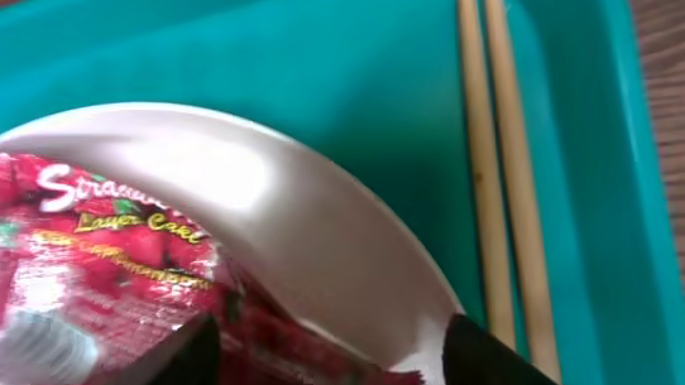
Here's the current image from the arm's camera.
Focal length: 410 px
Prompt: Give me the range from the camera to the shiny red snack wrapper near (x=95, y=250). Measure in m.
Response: 0.110

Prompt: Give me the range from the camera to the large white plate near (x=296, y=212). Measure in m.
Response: 0.111

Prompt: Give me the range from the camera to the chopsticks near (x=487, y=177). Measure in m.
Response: 0.115

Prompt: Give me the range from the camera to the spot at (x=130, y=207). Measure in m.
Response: 0.109

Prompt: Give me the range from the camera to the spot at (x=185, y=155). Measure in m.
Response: 0.113

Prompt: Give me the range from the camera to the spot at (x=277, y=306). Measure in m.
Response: 0.108

